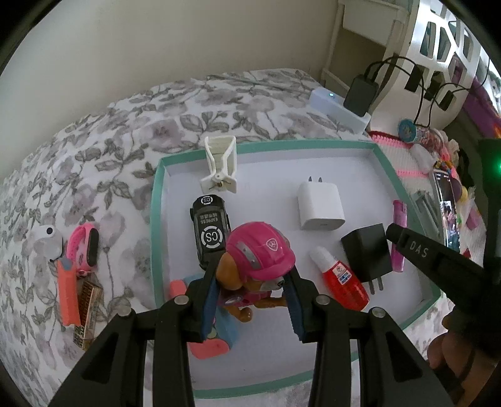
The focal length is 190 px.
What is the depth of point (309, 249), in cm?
18.3
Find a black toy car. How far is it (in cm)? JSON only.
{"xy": [209, 230], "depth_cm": 15.7}
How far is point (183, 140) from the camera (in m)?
0.247
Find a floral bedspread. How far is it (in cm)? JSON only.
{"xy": [109, 156], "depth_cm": 23.2}
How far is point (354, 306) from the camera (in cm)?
14.0
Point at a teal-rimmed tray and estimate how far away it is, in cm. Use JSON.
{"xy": [156, 200], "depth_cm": 17.5}
